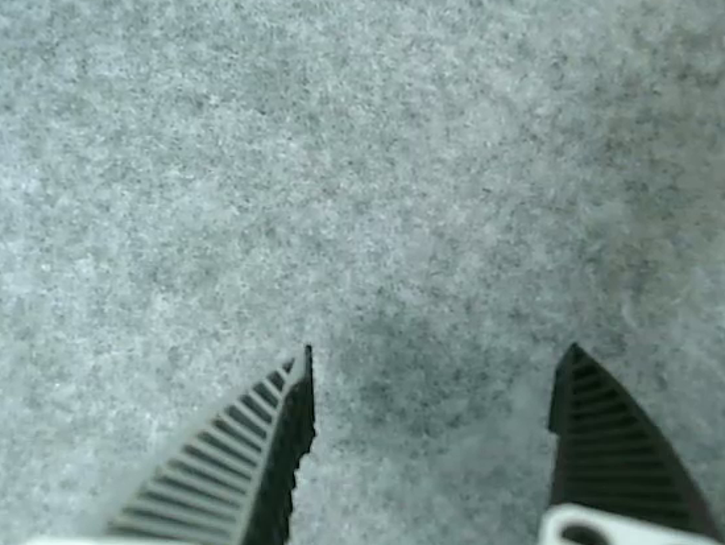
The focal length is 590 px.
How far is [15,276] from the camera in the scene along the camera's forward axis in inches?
5.56

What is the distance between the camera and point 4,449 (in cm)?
14.0

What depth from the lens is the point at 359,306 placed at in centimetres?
13.7

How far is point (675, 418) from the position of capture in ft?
0.442

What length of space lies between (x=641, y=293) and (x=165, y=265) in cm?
11.0

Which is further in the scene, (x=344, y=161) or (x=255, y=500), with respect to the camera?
(x=344, y=161)

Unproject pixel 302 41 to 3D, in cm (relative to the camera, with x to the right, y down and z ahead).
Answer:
(-1.4, -5.5, 14.0)

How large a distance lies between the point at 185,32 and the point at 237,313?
0.068 metres

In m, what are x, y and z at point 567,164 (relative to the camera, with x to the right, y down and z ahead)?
(0.048, -0.025, 0.137)

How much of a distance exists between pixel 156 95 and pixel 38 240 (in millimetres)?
44

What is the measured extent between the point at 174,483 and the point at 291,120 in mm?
85

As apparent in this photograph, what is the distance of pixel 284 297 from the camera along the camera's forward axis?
0.454 feet

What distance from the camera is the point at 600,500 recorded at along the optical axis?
0.075 m

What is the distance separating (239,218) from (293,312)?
1.00 inches

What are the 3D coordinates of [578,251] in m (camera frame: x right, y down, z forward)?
(0.050, -0.005, 0.136)

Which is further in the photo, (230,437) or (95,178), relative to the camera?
(95,178)

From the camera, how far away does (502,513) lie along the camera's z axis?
135mm

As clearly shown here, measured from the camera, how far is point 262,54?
0.461ft

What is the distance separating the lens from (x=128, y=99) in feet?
0.463

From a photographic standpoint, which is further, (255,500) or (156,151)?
(156,151)

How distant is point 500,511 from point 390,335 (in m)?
0.046
